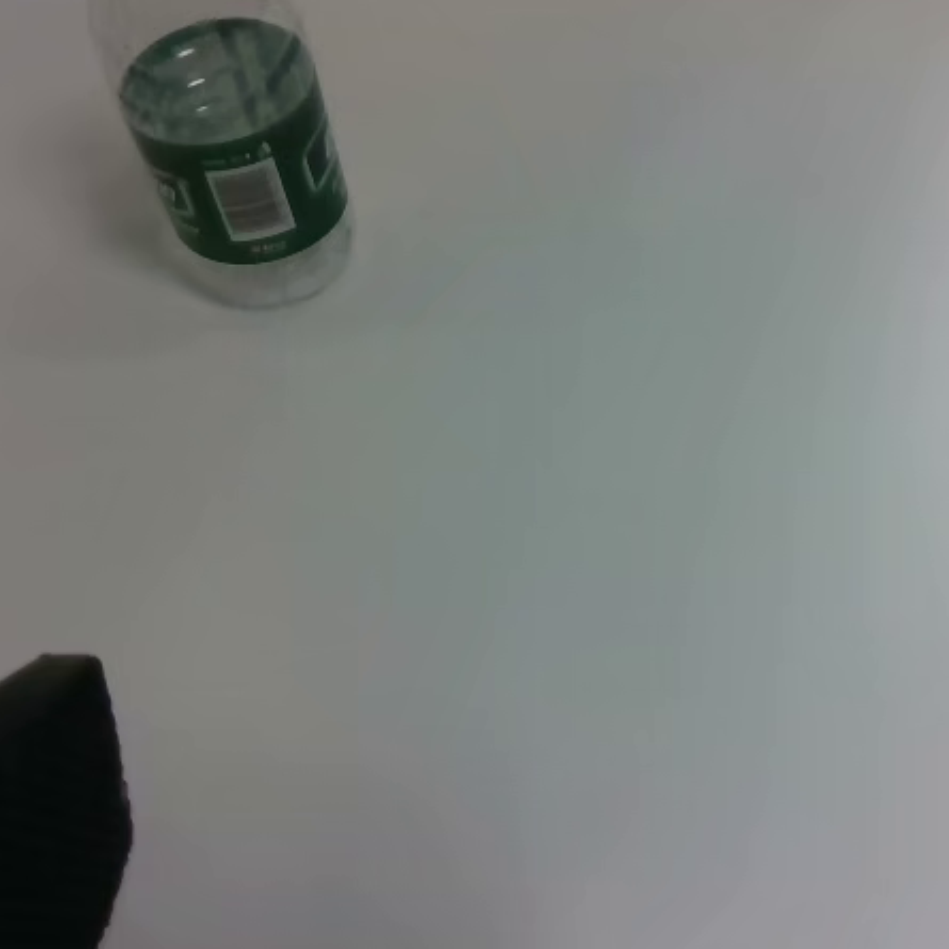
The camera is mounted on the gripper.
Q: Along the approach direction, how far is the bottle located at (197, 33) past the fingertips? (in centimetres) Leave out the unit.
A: 29.3
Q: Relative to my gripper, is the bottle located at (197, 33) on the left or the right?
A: left
